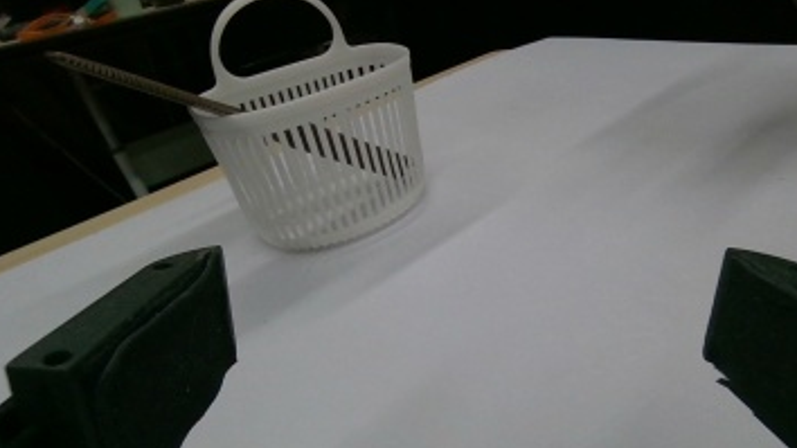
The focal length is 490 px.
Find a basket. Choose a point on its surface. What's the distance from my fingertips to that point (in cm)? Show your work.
Where the fingertips would meet: at (478, 272), depth ≈ 11.2 cm
Basket: at (316, 151), depth ≈ 27.9 cm
Ahead = object depth - fingertip depth = 27.9 - 11.2 = 16.7 cm
Right of the fingertips ≈ -7.8 cm
Down from the fingertips ≈ -6.6 cm
Total distance = √(ahead² + right² + down²) = √(16.7² + (-7.8)² + (-6.6)²) = 19.6 cm
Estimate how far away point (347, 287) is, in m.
0.279
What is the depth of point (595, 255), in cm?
26.6
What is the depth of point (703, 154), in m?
0.342
